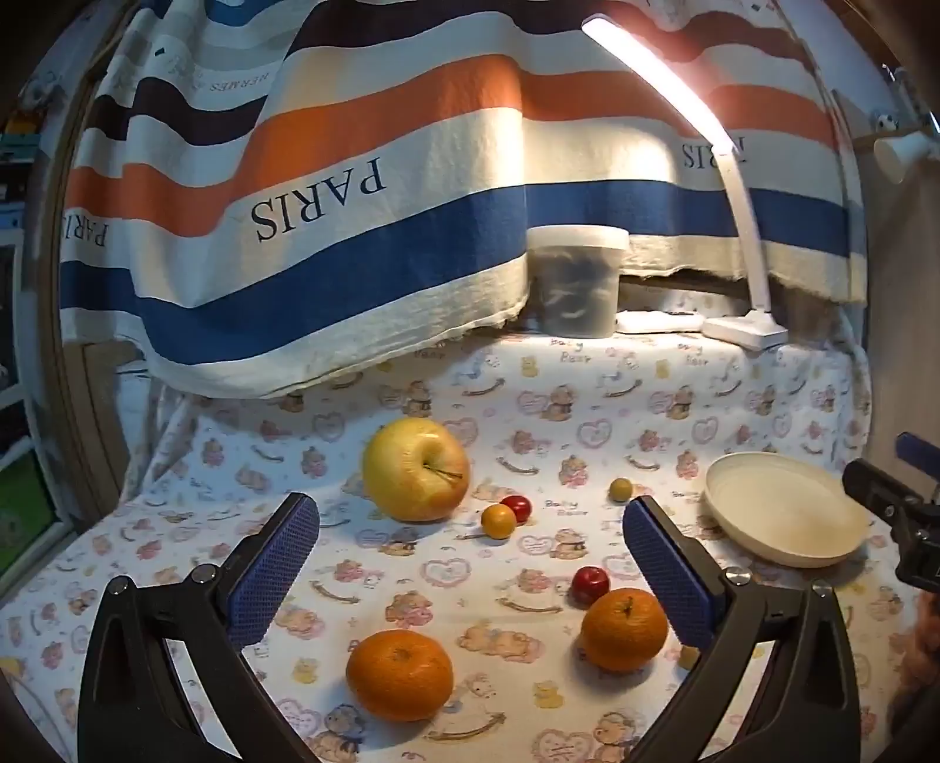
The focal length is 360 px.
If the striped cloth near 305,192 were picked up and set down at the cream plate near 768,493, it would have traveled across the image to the right.
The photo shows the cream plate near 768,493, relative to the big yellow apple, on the right.
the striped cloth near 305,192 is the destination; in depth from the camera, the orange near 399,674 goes farther
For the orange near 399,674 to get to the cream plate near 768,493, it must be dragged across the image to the right.
